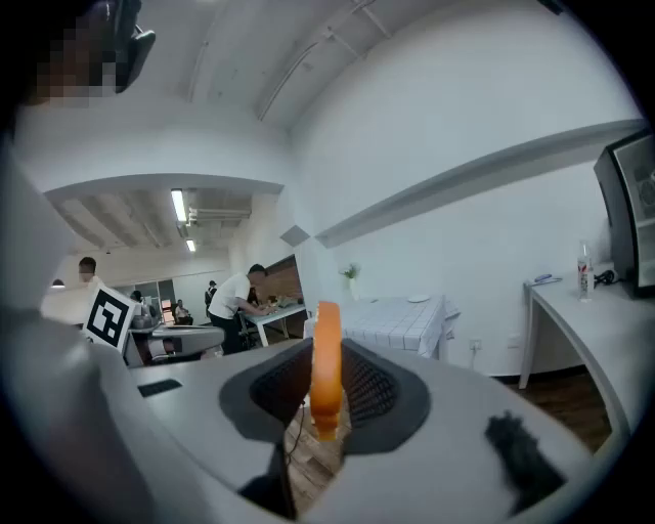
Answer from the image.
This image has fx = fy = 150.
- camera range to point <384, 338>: 0.6 m
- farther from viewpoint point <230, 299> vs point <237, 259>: point <237, 259>
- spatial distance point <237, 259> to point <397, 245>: 5.2 m
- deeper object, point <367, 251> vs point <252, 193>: point <252, 193>
